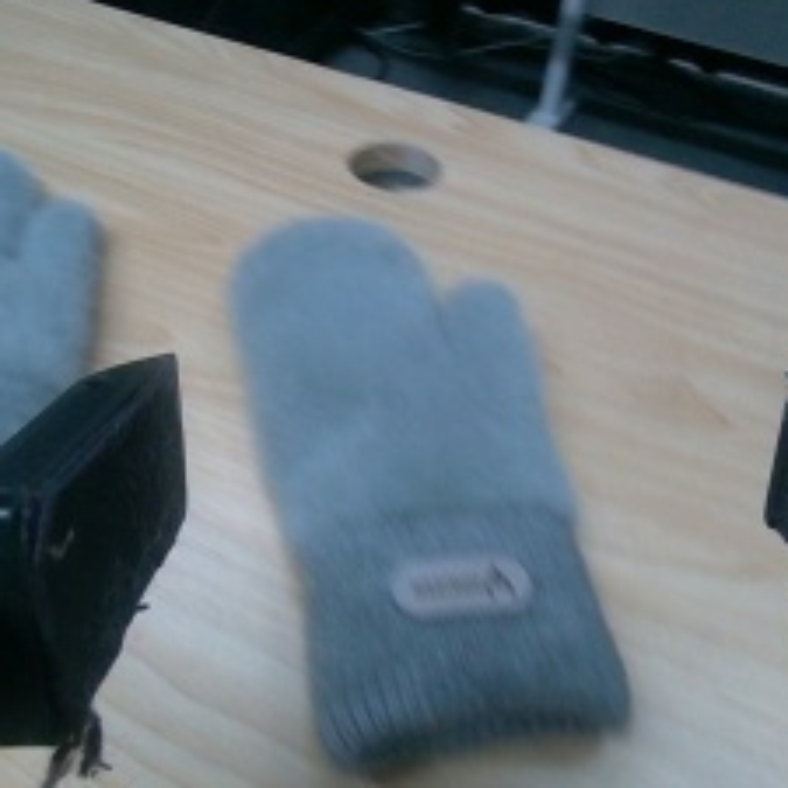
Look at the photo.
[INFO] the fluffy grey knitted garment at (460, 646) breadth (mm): 87
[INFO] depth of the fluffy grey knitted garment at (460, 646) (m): 0.19
